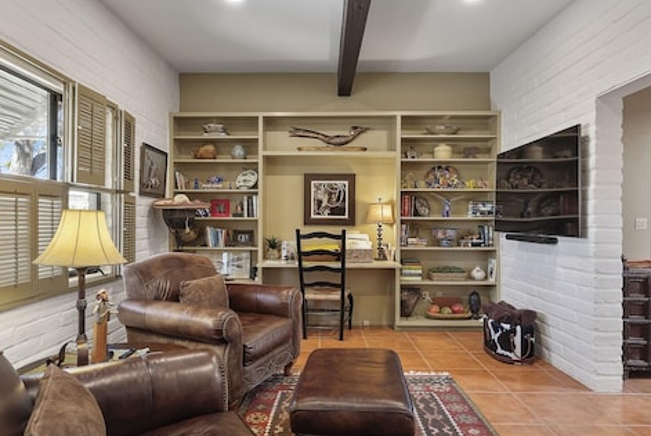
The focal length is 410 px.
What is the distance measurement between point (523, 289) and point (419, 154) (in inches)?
68.7

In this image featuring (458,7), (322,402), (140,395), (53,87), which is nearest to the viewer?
(140,395)

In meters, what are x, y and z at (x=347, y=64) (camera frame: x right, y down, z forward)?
(0.19, -1.37, 3.70)

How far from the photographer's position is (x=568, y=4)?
313cm

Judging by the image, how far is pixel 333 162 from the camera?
4.57 m

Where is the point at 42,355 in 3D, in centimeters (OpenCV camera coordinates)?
(-164, 79, 237)

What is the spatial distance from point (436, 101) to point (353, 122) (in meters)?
0.93

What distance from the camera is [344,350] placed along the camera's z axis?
233 centimetres

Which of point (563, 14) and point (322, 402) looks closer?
point (322, 402)

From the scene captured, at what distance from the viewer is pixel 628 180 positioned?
453cm

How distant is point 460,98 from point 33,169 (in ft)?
13.0

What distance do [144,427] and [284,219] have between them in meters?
3.23

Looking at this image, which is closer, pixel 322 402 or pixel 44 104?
pixel 322 402

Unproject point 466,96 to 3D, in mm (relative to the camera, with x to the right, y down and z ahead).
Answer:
(1535, -1328, 4546)

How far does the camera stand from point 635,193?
4.54 meters

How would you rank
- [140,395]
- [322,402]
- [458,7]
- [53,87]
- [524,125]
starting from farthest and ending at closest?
1. [524,125]
2. [458,7]
3. [53,87]
4. [322,402]
5. [140,395]

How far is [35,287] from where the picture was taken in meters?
2.30

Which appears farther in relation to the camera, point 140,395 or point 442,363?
point 442,363

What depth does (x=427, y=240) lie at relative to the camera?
459cm

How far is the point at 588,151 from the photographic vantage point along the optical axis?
9.75 feet

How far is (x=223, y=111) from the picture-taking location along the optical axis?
450cm

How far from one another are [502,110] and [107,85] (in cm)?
366

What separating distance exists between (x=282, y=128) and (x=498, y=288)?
9.39 ft
